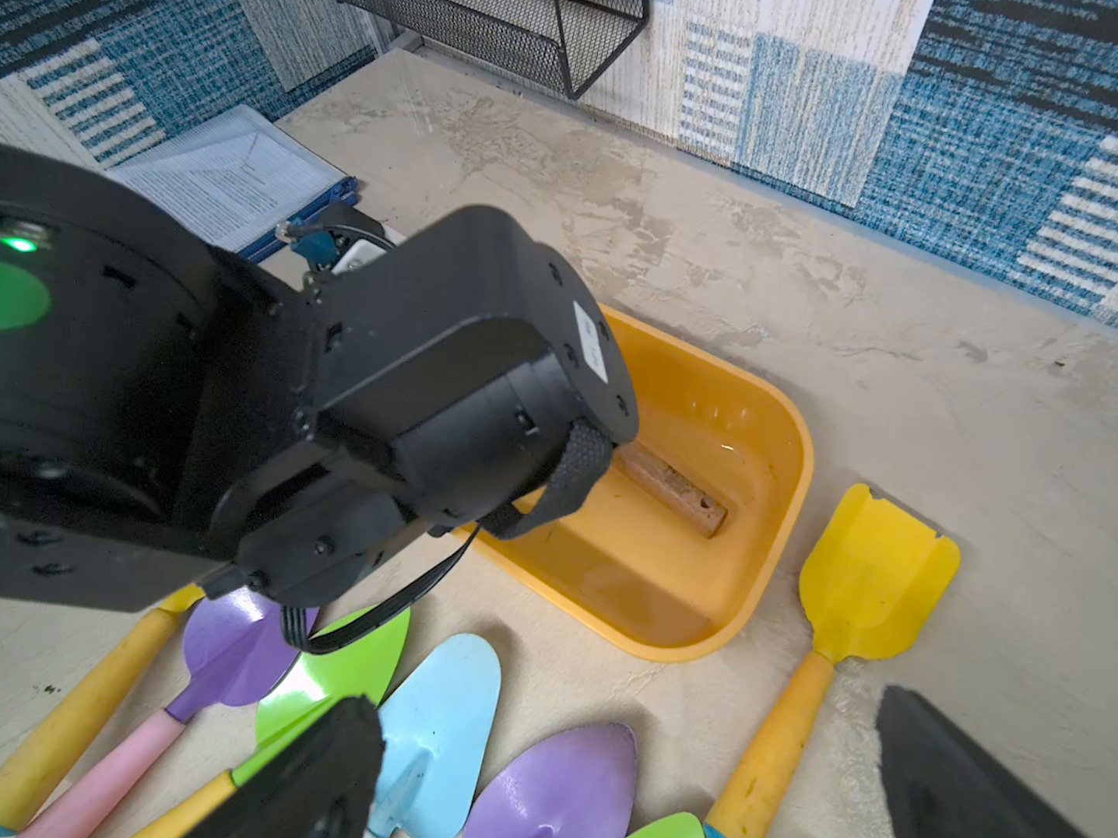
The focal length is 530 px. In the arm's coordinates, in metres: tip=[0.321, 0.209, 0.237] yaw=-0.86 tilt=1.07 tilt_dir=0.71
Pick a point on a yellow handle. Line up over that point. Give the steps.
Yellow handle: at (740, 819)
Going straight down, the gripper lands at: (628, 784)
Error right in the picture ≈ 0.053 m
Error up in the picture ≈ -0.014 m
Picture right, in the arm's axes = (cos(yaw), sin(yaw)) = (cos(-0.86), sin(-0.86)) = (0.652, -0.758)
Picture up, in the arm's axes = (-sin(yaw), cos(yaw)) = (0.758, 0.652)
Move = error right × picture right + error up × picture up = 0.053 × (0.652, -0.758) + (-0.014) × (0.758, 0.652) = (0.024, -0.049) m
New position = tip + move = (0.321, 0.209) + (0.024, -0.049) = (0.345, 0.160) m
Distance to move = √(0.024² + (-0.049)²) = 0.055 m
Lined up already (within 0.02 m)? 0.055 ≥ 0.02, so no
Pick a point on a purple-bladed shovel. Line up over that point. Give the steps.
Purple-bladed shovel: at (237, 651)
Going straight down, the gripper lands at: (628, 784)
Error right in the picture ≈ -0.233 m
Error up in the picture ≈ 0.062 m
Picture right, in the arm's axes = (cos(yaw), sin(yaw)) = (cos(-0.86), sin(-0.86)) = (0.652, -0.758)
Picture up, in the arm's axes = (-sin(yaw), cos(yaw)) = (0.758, 0.652)
Move = error right × picture right + error up × picture up = -0.233 × (0.652, -0.758) + 0.062 × (0.758, 0.652) = (-0.105, 0.217) m
New position = tip + move = (0.321, 0.209) + (-0.105, 0.217) = (0.216, 0.426) m
Distance to move = √((-0.105)² + 0.217²) = 0.241 m
Lined up already (within 0.02 m)? 0.241 ≥ 0.02, so no
